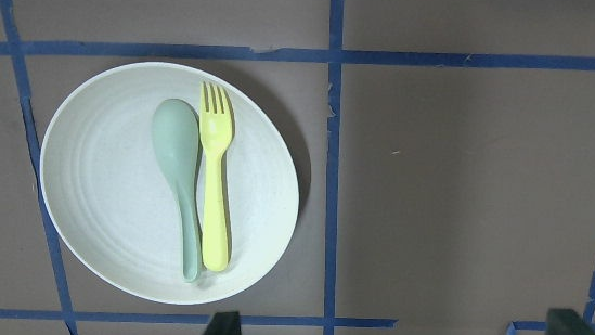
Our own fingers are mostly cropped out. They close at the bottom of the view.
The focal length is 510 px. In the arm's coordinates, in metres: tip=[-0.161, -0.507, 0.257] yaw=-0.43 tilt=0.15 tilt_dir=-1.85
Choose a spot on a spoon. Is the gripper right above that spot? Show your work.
Spoon: pixel (175, 124)
Going straight down, the gripper lands at: (369, 133)
Error right in the image ≈ -0.149 m
Error up in the image ≈ 0.013 m
Image right, in the arm's axes = (cos(yaw), sin(yaw)) = (cos(-0.43), sin(-0.43)) = (0.909, -0.417)
Image up, in the arm's axes = (-sin(yaw), cos(yaw)) = (0.417, 0.909)
Move = error right × image right + error up × image up = -0.149 × (0.909, -0.417) + 0.013 × (0.417, 0.909) = (-0.130, 0.074) m
Goal = tip + move = (-0.161, -0.507) + (-0.130, 0.074) = (-0.291, -0.433) m
Length of the move = √((-0.130)² + 0.074²) = 0.150 m
Lined up (within 0.02 m)? 0.150 ≥ 0.02, so no
